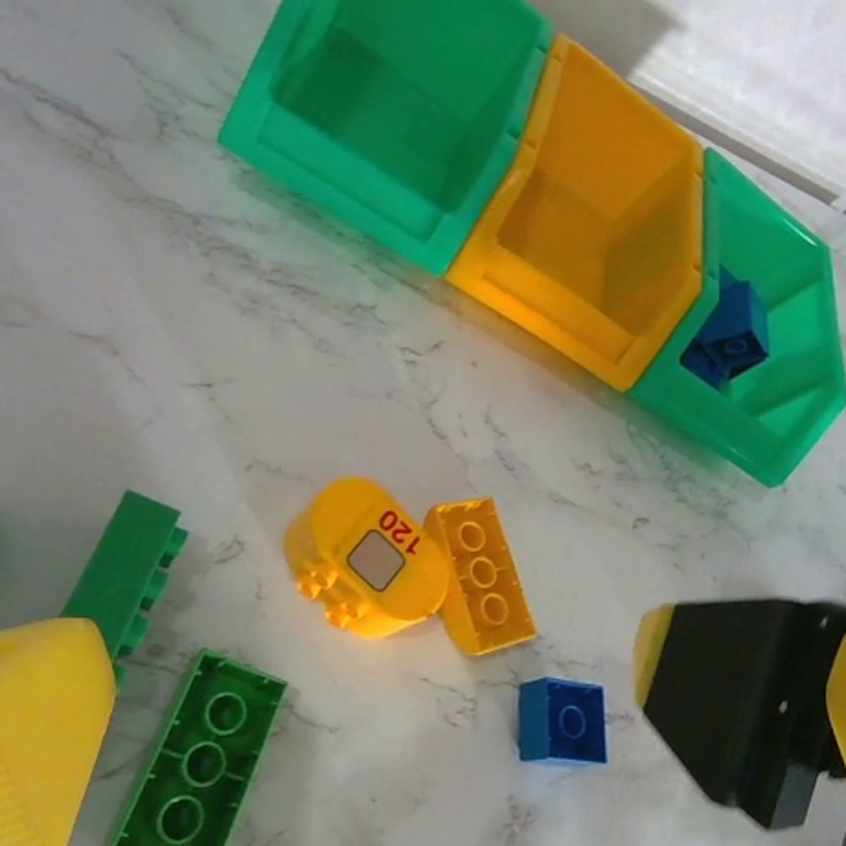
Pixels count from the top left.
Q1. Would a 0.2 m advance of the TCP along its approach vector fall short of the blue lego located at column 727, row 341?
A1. Yes

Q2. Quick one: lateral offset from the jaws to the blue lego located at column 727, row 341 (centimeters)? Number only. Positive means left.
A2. -15.6

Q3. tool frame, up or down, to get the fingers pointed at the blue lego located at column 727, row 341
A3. down

